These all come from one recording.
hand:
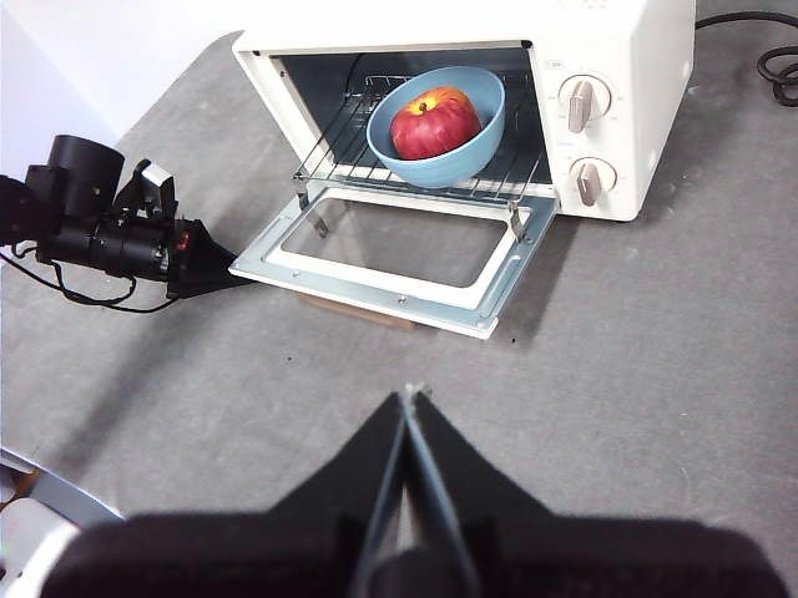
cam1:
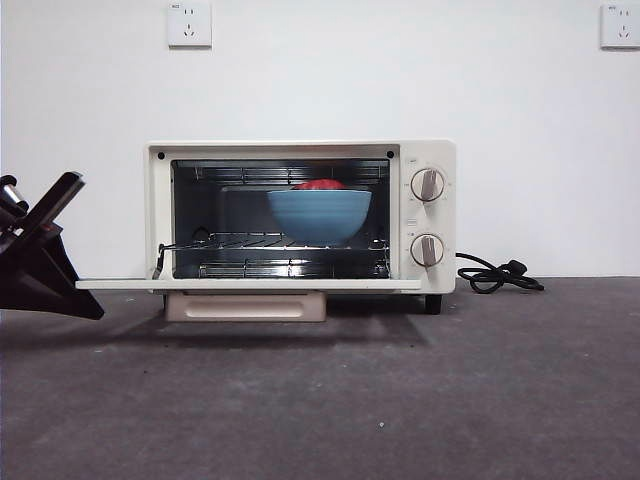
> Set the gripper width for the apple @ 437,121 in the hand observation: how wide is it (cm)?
7.2 centimeters or so.
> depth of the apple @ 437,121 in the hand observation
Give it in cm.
Its depth is about 44.5 centimeters.
